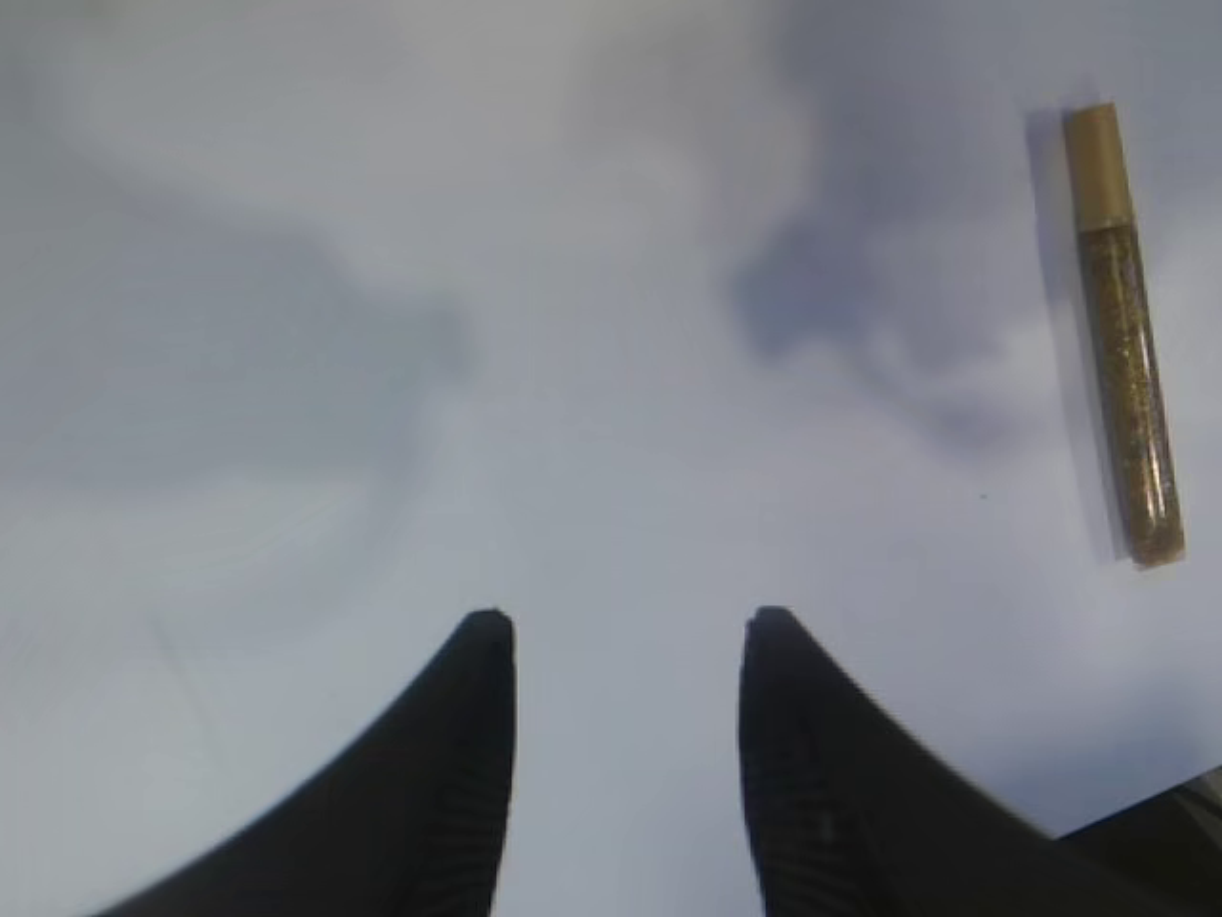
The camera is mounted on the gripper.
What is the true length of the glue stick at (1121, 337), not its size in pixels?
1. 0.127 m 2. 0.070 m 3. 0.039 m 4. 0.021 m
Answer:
1
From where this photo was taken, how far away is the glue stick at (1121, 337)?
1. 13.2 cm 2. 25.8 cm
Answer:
2
